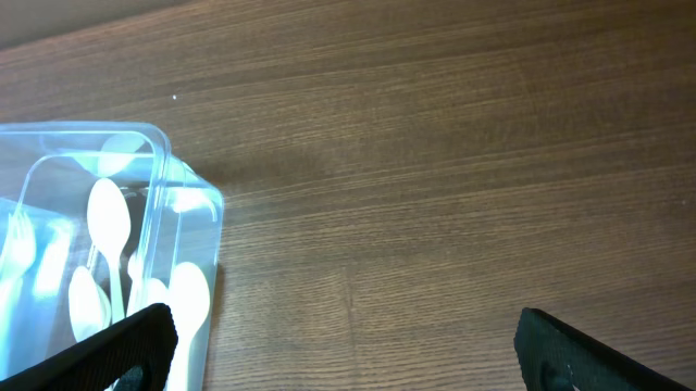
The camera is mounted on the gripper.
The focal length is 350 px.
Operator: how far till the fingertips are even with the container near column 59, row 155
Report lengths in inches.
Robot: Something like 6.1 in.
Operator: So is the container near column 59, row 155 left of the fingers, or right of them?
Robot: Left, I think.
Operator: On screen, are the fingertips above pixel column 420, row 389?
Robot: Yes.
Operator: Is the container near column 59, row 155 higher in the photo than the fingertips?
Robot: Yes.
